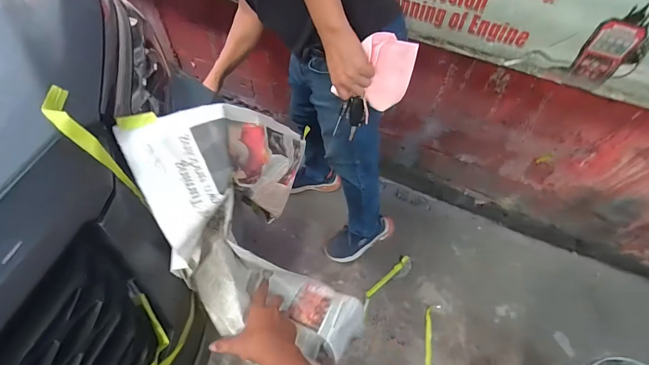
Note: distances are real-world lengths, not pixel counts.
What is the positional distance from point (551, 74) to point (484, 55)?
21.4 centimetres

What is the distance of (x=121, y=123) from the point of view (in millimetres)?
457

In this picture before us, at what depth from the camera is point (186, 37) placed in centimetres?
196.8

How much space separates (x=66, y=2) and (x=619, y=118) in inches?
62.40

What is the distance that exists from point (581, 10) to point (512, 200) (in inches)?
43.17

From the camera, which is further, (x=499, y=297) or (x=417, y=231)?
(x=417, y=231)

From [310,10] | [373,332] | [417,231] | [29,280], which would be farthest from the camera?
[417,231]

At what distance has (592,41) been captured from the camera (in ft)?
3.250

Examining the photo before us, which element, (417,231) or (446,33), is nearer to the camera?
(446,33)

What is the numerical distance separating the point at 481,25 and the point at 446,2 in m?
0.137

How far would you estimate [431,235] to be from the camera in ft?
5.279

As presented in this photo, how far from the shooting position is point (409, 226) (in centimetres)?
165.8

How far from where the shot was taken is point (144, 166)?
46.2 cm

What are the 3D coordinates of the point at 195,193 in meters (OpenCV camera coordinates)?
(-0.185, 0.016, 0.487)

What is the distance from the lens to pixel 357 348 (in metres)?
1.270

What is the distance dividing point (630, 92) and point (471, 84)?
1.640 ft

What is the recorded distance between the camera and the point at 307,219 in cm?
170.0

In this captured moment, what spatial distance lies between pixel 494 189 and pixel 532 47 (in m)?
0.962

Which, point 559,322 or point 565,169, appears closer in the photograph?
point 559,322

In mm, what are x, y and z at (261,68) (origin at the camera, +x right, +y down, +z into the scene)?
(-350, -631, 1873)

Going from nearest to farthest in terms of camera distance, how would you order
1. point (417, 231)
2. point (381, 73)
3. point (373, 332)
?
1. point (381, 73)
2. point (373, 332)
3. point (417, 231)

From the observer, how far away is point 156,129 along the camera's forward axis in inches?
18.58

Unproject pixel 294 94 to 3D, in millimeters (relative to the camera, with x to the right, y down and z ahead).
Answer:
(-106, -308, 1189)
